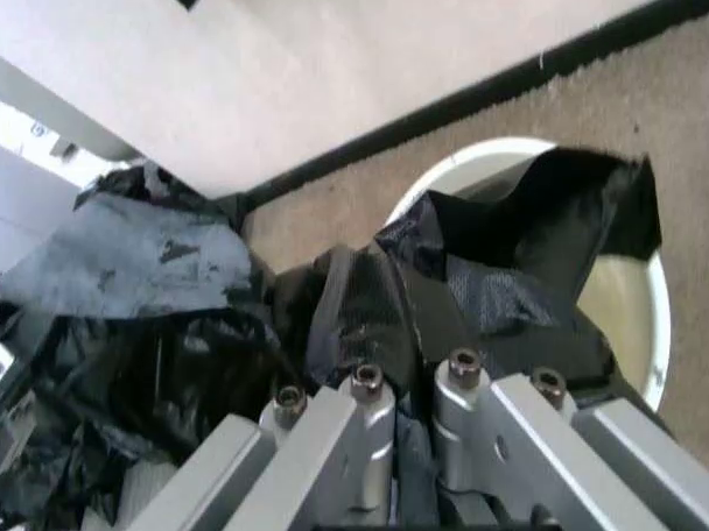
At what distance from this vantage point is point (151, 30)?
0.593 m

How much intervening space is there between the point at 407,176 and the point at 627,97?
357 mm

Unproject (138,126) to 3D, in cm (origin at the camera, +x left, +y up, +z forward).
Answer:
(45.3, 21.8, 77.5)

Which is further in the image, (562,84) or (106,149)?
(106,149)

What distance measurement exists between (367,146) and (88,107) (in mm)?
563

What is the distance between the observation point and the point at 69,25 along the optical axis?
586mm

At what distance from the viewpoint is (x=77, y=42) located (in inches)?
24.10

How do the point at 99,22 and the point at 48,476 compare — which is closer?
the point at 99,22

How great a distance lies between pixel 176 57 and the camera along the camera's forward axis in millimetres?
634

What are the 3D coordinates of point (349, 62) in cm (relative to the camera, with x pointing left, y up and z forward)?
(1.0, 25.5, 63.7)

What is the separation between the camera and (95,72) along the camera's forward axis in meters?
0.663

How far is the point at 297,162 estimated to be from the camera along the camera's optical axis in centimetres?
85.5

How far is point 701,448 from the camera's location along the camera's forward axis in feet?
1.444

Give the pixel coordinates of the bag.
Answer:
[521, 235]

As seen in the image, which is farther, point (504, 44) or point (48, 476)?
point (48, 476)

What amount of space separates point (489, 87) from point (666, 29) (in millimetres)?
242

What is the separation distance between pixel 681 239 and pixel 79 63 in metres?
0.950

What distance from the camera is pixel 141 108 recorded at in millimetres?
732
